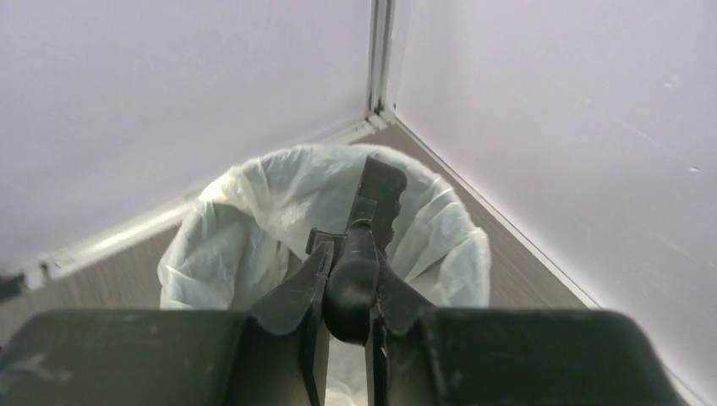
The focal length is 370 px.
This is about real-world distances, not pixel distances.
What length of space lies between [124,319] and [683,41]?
45.2 centimetres

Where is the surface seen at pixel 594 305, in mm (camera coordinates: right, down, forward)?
(344, 140, 517)

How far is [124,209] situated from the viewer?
0.622 m

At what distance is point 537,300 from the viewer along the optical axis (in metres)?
0.518

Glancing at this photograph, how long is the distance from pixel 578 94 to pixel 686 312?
0.931 ft

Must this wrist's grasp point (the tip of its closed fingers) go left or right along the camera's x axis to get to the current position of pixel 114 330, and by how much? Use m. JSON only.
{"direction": "left", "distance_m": 0.019}

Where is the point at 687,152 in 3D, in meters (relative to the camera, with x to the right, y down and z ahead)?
(0.326, -0.054, 0.353)

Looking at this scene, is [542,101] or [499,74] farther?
[499,74]

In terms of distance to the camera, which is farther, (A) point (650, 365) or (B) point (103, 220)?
(B) point (103, 220)

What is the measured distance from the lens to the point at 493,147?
0.565 m

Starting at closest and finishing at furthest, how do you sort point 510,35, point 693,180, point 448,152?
point 693,180, point 510,35, point 448,152

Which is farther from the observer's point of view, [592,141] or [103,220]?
[103,220]

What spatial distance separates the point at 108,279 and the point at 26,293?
0.111 m

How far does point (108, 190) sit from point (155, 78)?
0.683 ft

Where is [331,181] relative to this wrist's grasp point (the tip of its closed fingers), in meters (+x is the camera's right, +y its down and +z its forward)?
(-0.018, -0.042, 0.181)

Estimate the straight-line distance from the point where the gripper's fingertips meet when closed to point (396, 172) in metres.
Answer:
0.071

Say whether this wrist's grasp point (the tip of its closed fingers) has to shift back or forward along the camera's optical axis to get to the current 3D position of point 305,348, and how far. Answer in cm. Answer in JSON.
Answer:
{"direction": "back", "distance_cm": 8.2}

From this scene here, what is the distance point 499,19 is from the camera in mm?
459

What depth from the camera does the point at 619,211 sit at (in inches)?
17.20

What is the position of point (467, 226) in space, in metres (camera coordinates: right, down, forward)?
(0.085, 0.014, 0.274)

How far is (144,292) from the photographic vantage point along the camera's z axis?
0.510 m

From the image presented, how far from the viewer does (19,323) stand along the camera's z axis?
48.6cm

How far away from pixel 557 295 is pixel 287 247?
0.406m

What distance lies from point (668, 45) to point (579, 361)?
43.3 cm

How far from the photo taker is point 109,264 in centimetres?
53.5

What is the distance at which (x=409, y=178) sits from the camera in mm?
307

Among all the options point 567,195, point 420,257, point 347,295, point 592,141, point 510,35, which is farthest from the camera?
point 567,195
